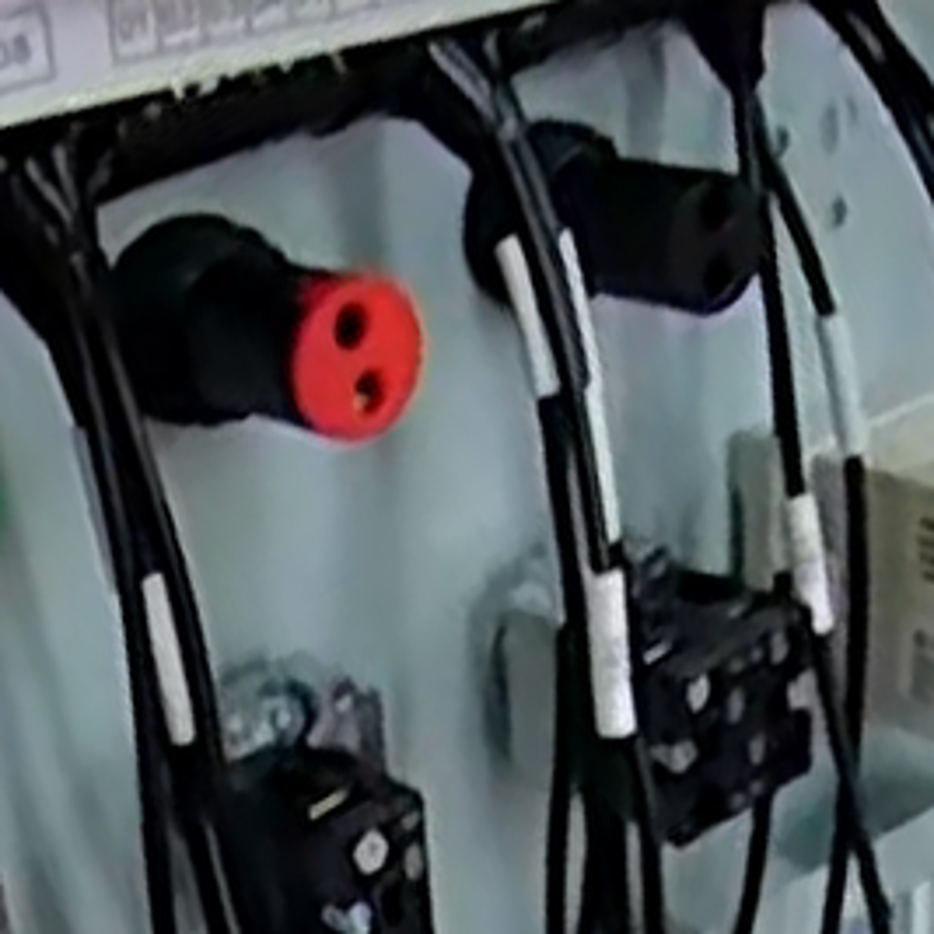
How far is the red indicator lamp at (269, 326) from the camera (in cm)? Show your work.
Endpoints: (111, 309), (425, 342)
Real size ≈ 4.1 cm
Apparent size = √((425 − 111)² + (342 − 309)²) = 316 px
Focal length ≈ 2350 px
Distance from the camera = focal length × real size / apparent size = 2350 × 4.1 / 316 = 30.5 cm
